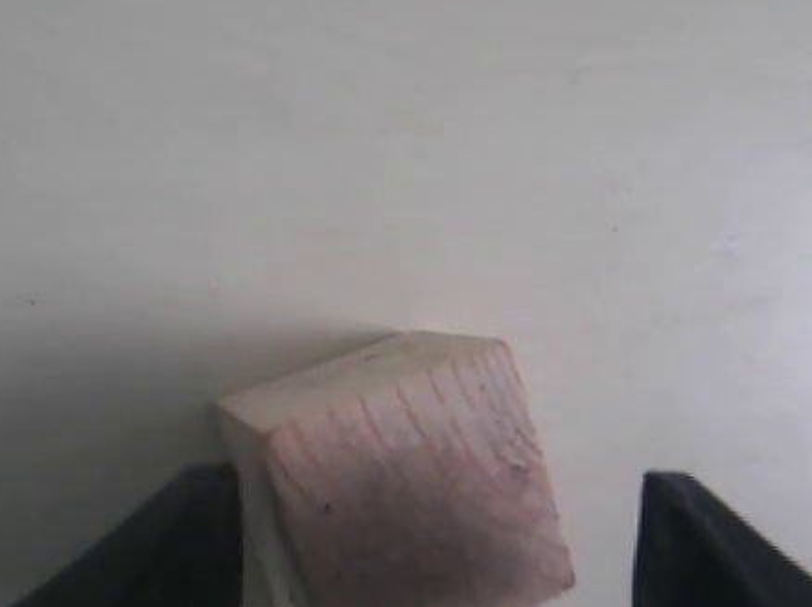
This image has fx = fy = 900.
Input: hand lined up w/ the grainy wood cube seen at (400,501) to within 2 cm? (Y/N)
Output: Y
